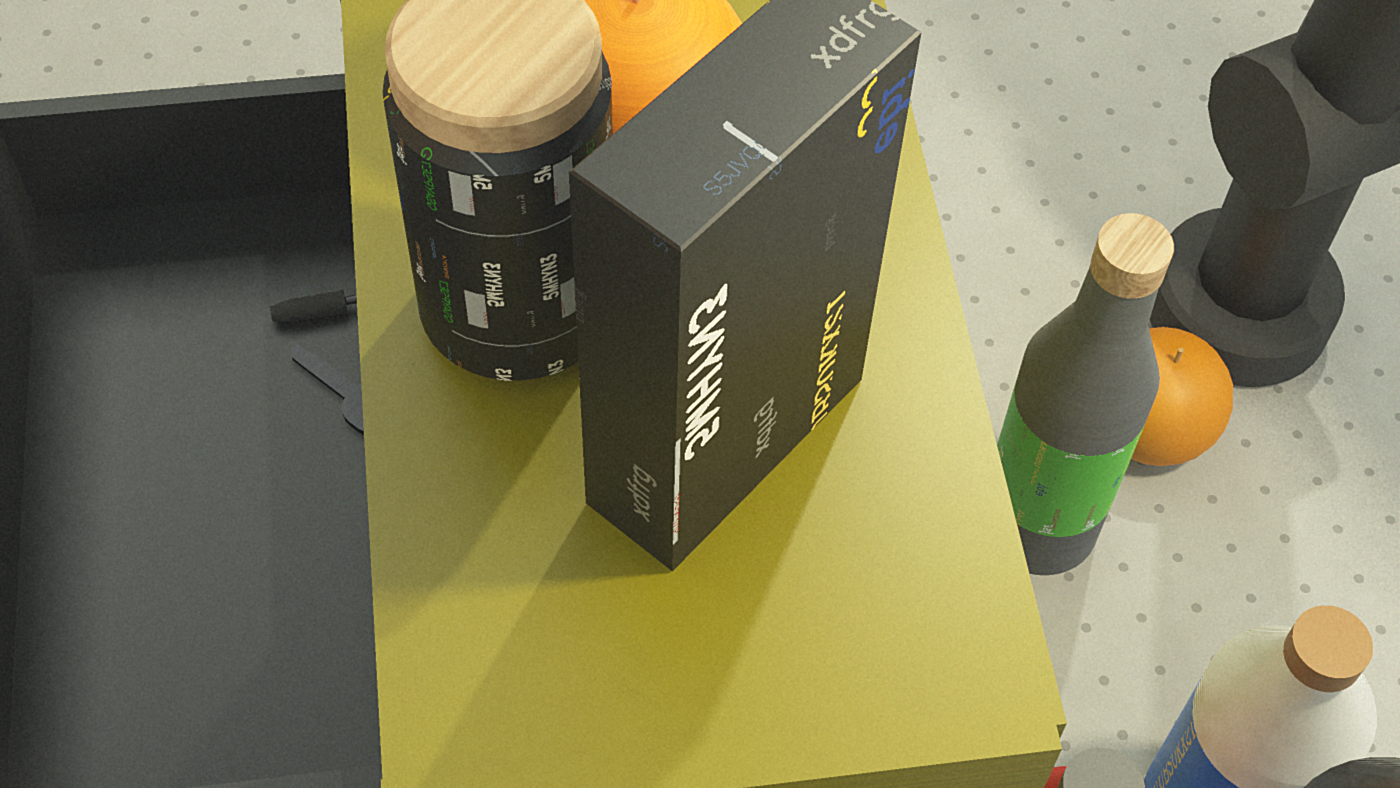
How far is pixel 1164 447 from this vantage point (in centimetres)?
96.0

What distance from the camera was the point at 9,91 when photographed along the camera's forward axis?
111.3 centimetres

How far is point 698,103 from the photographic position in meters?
0.502

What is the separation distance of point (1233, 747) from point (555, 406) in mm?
315

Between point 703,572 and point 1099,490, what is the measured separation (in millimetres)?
331

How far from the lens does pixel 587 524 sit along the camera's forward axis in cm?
63.0

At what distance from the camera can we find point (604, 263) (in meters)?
0.510

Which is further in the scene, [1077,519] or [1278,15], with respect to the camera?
[1278,15]

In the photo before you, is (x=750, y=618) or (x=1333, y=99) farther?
(x=1333, y=99)

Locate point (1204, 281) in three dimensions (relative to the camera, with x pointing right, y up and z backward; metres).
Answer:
(0.259, 0.058, -1.013)

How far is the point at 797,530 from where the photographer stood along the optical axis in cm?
63.0

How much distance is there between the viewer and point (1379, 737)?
923 millimetres

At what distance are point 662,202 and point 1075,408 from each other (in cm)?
40.1

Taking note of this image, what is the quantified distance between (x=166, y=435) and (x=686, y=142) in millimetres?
334

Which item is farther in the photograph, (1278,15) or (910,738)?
(1278,15)

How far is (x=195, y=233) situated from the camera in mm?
802

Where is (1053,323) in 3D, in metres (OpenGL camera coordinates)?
(0.152, 0.030, -0.849)
